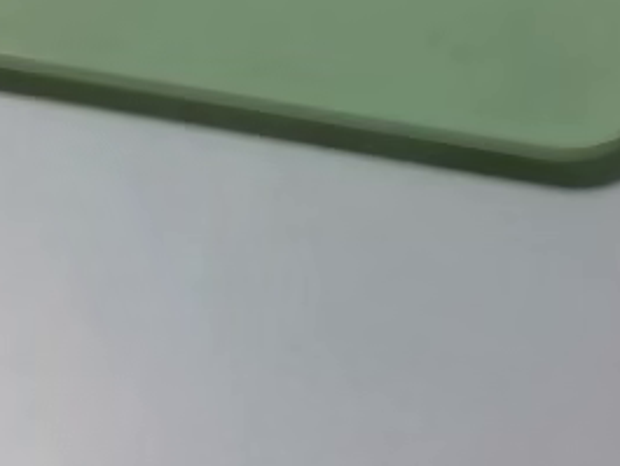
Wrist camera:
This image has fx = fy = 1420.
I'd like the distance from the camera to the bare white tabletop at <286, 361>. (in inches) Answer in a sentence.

The bare white tabletop at <286, 361> sits 15.0 in from the camera.

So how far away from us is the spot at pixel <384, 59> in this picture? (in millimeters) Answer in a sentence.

The range from the camera to the spot at pixel <384, 59> is 424 mm.

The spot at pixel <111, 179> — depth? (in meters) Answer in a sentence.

The spot at pixel <111, 179> sits 0.406 m from the camera.

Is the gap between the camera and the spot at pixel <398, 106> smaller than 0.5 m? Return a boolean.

True

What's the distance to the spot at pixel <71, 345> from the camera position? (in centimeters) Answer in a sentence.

Measured from the camera, the spot at pixel <71, 345> is 38.2 cm away.

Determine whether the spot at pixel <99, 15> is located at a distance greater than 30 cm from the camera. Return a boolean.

True

